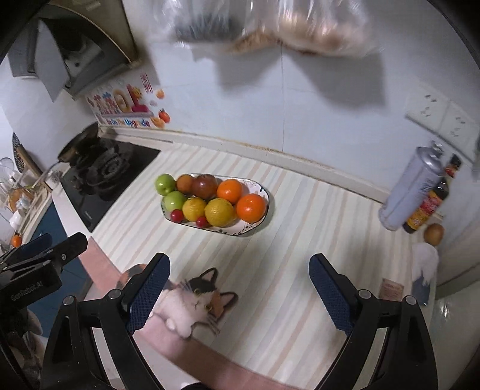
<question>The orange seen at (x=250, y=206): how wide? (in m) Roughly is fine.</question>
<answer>0.06 m</answer>
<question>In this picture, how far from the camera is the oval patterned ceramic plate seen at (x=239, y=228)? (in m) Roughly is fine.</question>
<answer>0.39 m</answer>
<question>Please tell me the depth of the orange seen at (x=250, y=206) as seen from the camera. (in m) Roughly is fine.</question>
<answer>0.37 m</answer>
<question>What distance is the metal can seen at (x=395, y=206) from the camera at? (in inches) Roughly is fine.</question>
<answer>12 in</answer>
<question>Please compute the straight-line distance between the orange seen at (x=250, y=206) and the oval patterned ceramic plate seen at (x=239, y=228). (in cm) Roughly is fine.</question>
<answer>6 cm</answer>
